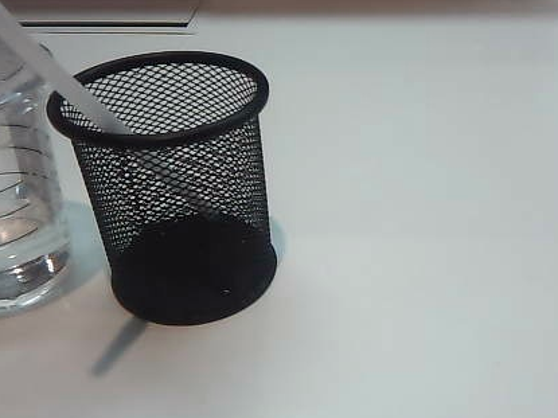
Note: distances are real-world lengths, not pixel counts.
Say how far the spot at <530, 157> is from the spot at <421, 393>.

~21.9 cm

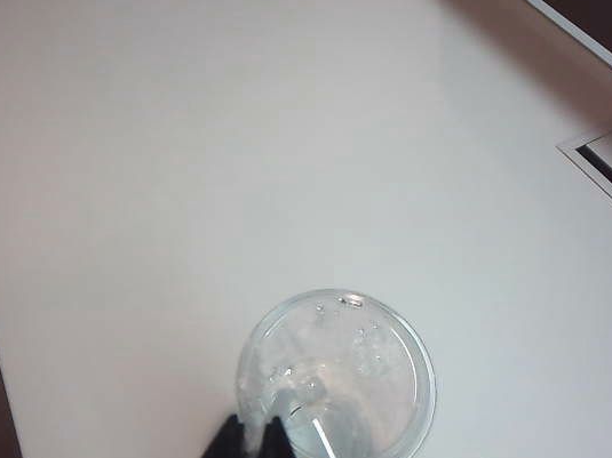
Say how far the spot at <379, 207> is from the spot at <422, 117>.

~13.4 cm

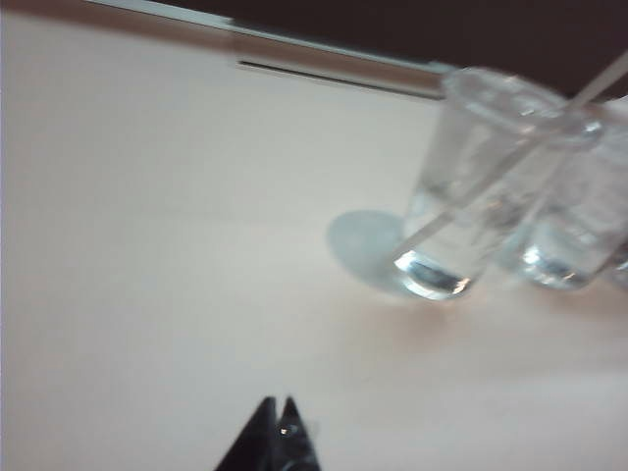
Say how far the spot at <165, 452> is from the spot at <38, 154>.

~26.3 cm

